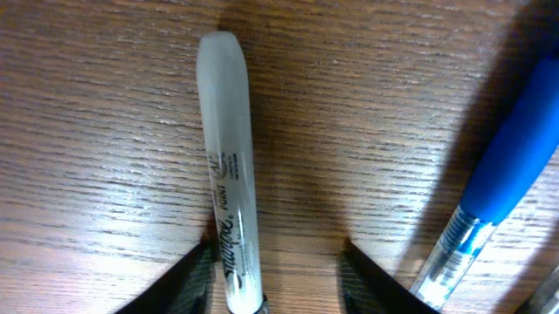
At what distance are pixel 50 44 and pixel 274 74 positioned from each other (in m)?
0.051

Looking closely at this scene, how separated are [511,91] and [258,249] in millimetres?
78

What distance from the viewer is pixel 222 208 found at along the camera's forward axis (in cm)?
7.3

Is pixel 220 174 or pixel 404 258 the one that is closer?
pixel 220 174

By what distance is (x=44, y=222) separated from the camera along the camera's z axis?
91 mm

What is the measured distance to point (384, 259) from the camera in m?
0.097

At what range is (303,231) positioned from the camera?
0.091 metres

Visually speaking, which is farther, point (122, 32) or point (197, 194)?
point (197, 194)

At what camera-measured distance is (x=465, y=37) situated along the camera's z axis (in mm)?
62

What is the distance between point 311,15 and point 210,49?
0.073ft

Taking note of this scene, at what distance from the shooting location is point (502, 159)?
0.066 m

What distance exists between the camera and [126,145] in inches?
3.00

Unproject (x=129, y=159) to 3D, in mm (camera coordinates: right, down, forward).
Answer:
(-42, 0, 78)

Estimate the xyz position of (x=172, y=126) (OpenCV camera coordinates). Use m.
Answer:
(-0.028, -0.008, 0.073)

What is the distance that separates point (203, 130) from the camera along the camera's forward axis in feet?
0.219

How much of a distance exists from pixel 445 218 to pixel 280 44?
0.235 ft

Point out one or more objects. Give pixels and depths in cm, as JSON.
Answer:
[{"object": "marker", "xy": [225, 157], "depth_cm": 6.6}, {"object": "blue pen", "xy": [498, 192], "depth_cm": 6.9}]
